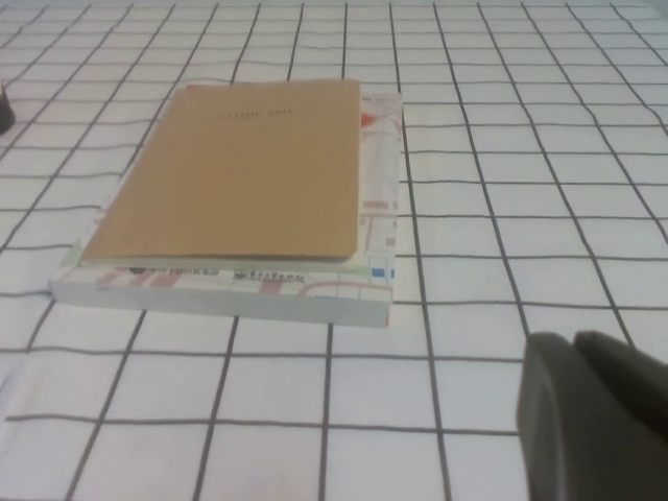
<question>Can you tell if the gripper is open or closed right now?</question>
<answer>Not clear from this view</answer>
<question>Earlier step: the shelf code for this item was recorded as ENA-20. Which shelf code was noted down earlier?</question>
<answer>ENA-20</answer>
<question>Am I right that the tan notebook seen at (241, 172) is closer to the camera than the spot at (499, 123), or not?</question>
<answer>Yes</answer>
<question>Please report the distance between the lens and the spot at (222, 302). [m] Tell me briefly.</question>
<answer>About 0.317 m.</answer>
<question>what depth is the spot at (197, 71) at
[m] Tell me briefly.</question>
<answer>Around 0.569 m.</answer>
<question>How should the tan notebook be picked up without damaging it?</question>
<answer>Grip it gently by an edge, without bending the cover</answer>
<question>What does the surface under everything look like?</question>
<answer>It is a white surface with a grid of black lines.</answer>
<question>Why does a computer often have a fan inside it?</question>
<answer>The fan moves air to keep the parts from overheating.</answer>
